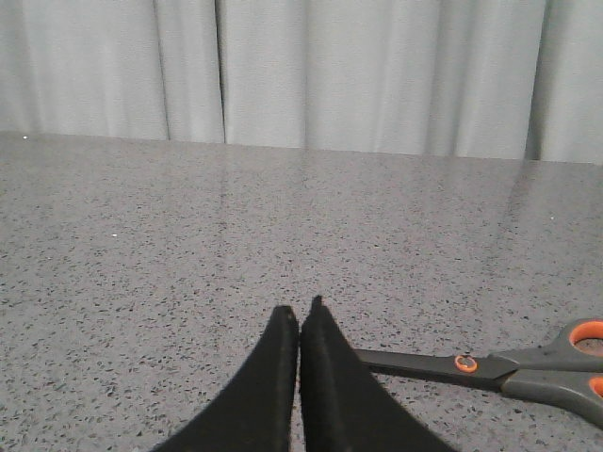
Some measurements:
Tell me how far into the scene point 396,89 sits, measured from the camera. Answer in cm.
56.1 cm
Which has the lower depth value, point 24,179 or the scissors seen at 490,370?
the scissors seen at 490,370
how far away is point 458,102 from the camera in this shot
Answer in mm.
590 mm
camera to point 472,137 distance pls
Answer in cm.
59.6 cm
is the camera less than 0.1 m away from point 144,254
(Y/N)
N
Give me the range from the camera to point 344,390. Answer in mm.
77 mm
